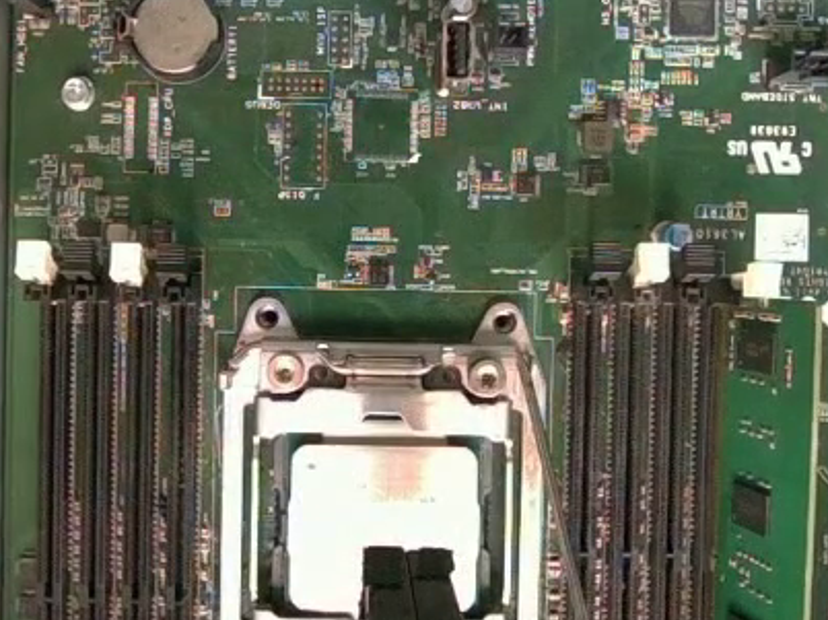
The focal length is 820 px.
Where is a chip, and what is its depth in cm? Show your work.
Position in the image: (750, 499)
Opposite edges: (749, 529), (752, 480)
Span in the image = √((752 − 749)² + (529 − 480)²) = 49 px
Physical span ≈ 1.1 cm
Distance from the camera = focal length × physical span / span in the image = 820 × 1.1 / 49 = 18.4 cm
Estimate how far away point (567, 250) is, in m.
0.194
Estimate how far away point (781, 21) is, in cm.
19.5
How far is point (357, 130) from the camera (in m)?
0.194
